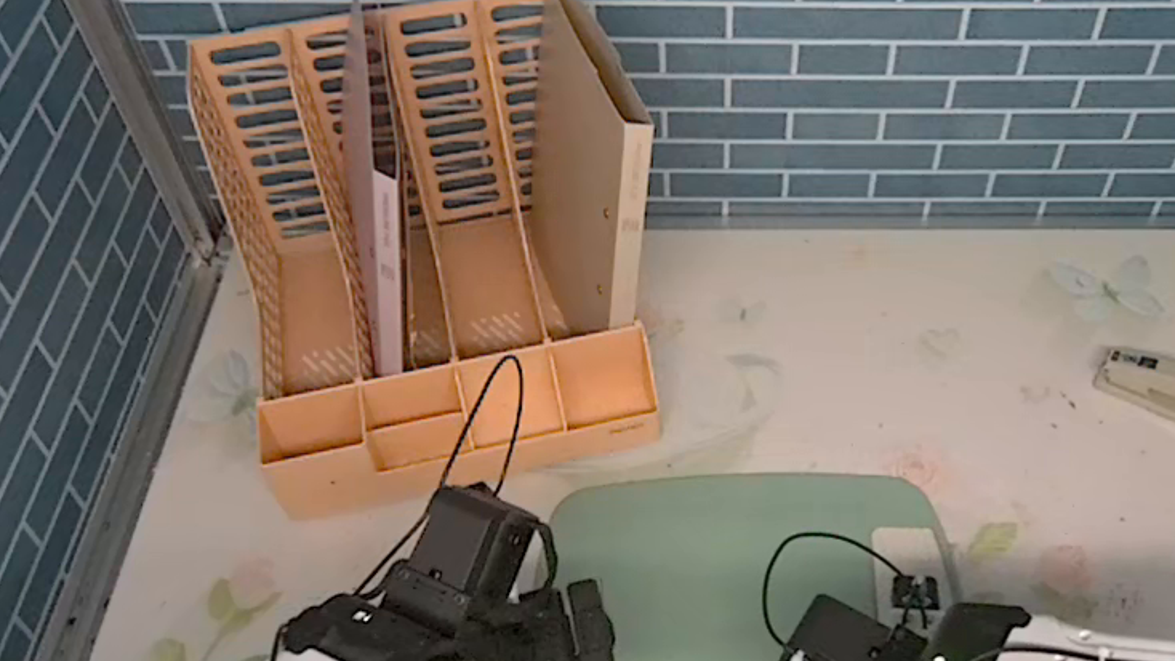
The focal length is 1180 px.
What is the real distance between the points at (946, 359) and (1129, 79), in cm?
32.0
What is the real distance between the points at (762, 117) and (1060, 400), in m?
0.397
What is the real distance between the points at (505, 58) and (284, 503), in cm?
44.1
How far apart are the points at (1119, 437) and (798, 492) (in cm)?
30.2
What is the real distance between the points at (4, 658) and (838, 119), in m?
0.862
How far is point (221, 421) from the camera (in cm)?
108.5
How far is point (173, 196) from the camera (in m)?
1.203
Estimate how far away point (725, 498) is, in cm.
104.8
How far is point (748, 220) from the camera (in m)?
1.279
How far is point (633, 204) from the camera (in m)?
0.925
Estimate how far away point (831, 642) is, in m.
0.690
